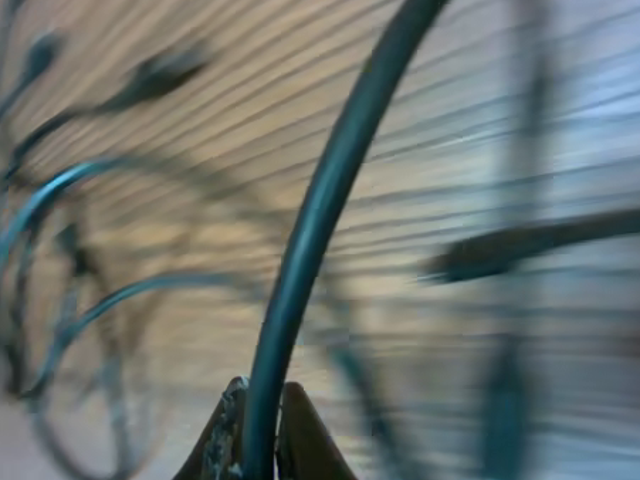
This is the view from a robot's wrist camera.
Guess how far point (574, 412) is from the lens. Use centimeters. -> 12
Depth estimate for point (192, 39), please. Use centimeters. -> 18
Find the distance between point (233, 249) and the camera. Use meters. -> 0.17
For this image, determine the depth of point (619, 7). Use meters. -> 0.11
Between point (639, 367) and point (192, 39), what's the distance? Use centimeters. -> 18
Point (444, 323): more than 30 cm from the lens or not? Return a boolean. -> false
